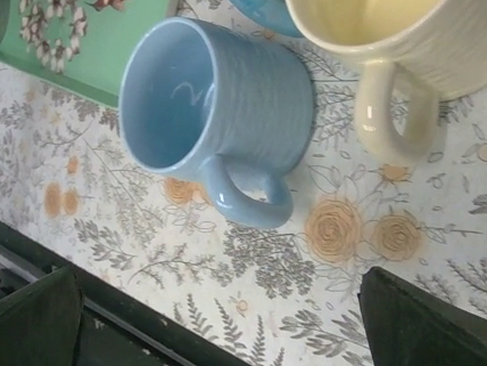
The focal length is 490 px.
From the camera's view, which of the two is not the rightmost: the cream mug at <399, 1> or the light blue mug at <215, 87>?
The light blue mug.
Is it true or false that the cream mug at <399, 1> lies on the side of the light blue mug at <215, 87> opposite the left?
True.
